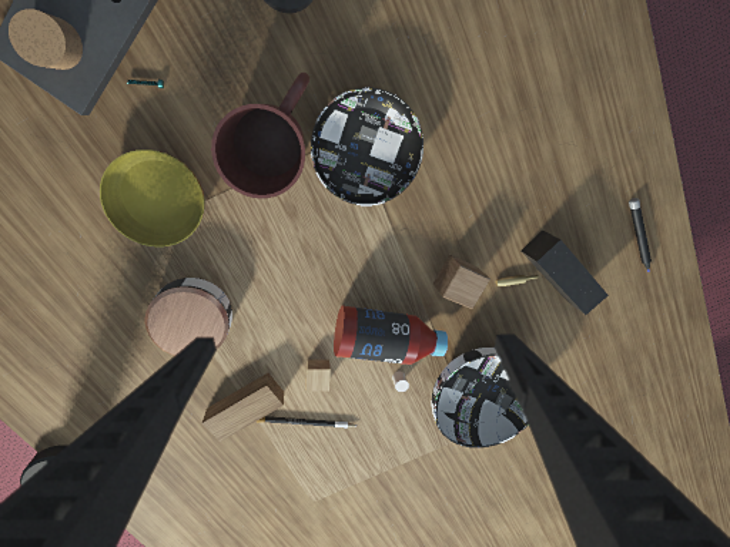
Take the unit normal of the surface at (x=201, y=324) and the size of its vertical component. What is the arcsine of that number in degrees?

Around 90°.

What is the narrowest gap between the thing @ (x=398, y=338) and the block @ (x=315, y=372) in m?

Around 0.029 metres.

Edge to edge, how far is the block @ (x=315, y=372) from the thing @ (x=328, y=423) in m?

Around 0.056 metres.

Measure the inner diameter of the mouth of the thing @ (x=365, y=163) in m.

Around 0.109 metres.

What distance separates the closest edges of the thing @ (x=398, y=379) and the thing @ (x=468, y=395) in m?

Around 0.030 metres.

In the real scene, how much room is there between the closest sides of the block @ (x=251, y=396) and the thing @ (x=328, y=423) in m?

Around 0.008 metres.

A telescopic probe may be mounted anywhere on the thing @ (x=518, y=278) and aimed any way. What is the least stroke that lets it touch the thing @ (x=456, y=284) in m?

Around 0.029 metres.

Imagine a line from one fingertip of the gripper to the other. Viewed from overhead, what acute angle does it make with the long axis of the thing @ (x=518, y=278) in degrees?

Around 5°.

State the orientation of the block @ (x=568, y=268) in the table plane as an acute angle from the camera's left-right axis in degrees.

Around 44°.

